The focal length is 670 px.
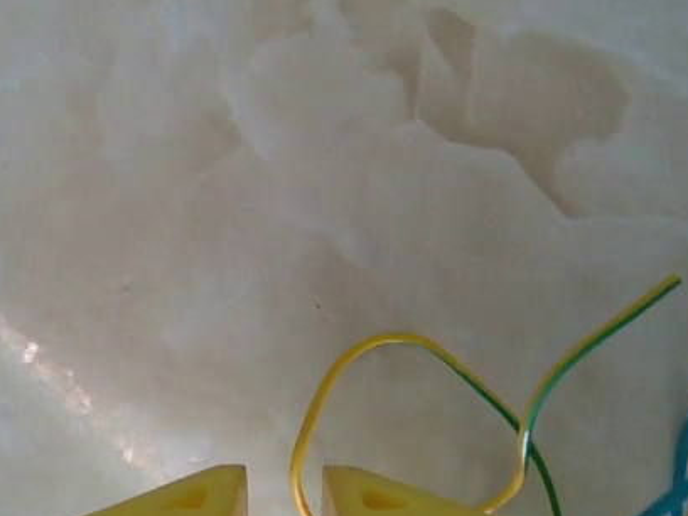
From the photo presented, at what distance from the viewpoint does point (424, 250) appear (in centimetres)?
12.8

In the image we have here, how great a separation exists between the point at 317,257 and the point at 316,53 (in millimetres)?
39

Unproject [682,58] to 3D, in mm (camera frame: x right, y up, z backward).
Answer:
(60, 36, -123)

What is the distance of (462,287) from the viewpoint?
5.02 inches

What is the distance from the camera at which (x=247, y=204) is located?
0.425ft

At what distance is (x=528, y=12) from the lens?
0.125m

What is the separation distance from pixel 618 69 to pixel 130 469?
0.122 meters

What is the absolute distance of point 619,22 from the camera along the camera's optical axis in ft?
0.406

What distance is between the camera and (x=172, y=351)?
13.2 centimetres

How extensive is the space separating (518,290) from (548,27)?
0.160 feet

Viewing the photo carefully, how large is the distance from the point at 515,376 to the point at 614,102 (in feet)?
0.175

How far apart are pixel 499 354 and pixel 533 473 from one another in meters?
0.023

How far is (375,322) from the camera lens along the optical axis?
129 mm

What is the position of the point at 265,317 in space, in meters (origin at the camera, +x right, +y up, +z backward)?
(-0.016, -0.012, -0.130)

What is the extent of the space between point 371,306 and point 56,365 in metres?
0.067

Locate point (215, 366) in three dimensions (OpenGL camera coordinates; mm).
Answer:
(-26, -22, -131)

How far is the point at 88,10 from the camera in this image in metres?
0.130

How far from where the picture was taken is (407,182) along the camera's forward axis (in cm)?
12.7
